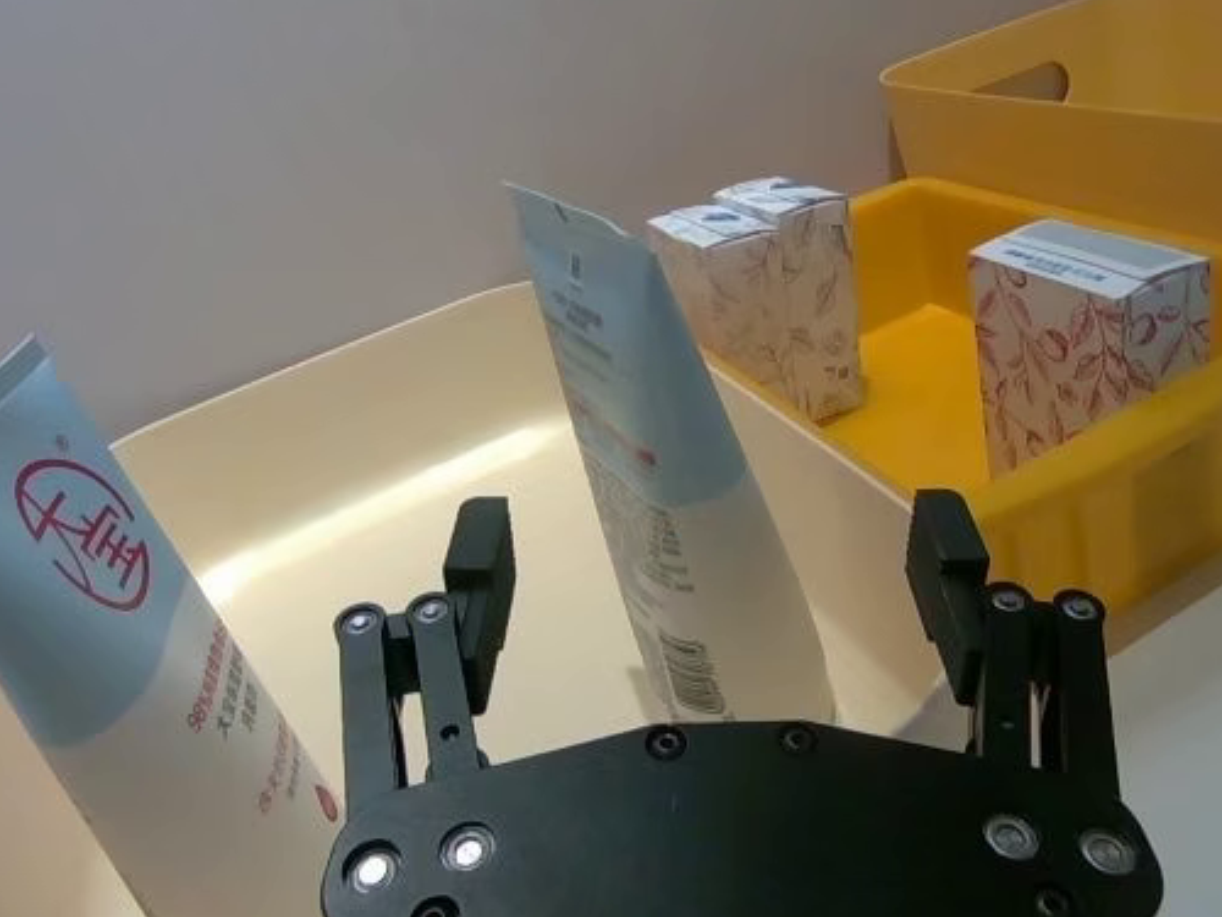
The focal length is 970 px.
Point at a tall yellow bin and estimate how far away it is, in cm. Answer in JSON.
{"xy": [1206, 145], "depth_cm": 33.0}
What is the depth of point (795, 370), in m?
0.409
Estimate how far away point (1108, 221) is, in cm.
38.7
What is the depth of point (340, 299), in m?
0.453
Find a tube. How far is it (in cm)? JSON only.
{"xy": [140, 703], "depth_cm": 19.4}
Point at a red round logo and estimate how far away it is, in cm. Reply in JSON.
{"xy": [72, 507], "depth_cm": 20.6}
